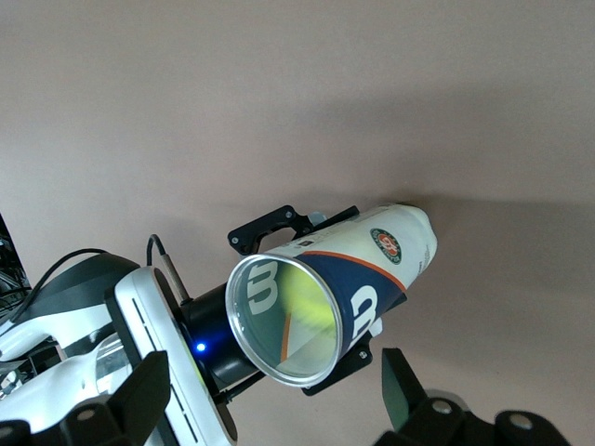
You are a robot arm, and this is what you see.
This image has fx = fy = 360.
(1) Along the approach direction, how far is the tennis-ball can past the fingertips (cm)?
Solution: 6.2 cm
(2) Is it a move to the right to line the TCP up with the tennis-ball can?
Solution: yes
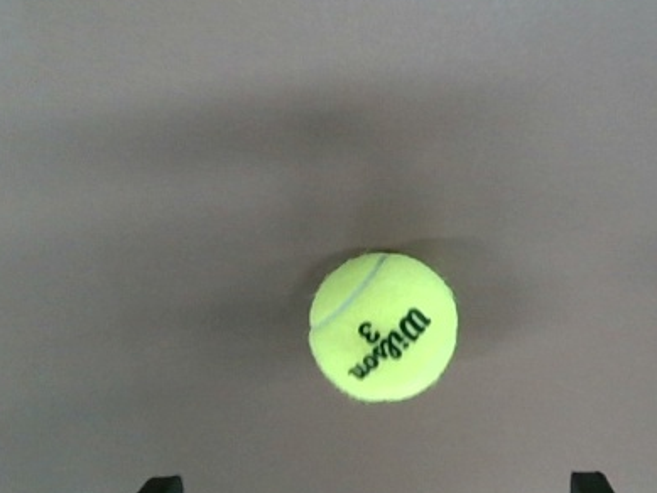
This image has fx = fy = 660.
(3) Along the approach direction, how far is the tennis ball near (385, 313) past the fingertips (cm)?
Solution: 11.0 cm
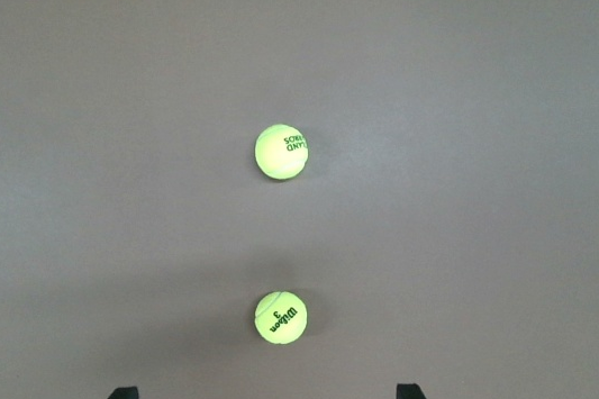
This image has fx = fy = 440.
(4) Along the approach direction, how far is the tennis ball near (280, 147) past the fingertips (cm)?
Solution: 38.5 cm
